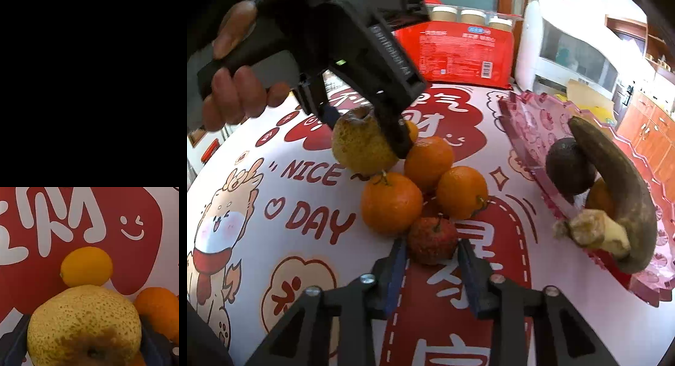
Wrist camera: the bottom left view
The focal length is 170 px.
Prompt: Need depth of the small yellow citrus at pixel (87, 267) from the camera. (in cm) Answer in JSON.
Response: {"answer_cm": 10.9}

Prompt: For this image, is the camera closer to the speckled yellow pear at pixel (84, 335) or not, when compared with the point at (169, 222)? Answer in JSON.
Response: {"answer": true}

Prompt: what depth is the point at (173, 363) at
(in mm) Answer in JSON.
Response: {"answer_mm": 66}

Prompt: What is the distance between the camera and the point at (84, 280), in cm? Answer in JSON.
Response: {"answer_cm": 10.9}

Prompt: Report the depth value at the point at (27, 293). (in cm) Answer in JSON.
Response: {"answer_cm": 12.4}

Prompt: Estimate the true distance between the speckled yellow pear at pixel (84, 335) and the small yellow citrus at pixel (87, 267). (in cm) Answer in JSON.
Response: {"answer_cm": 4.8}

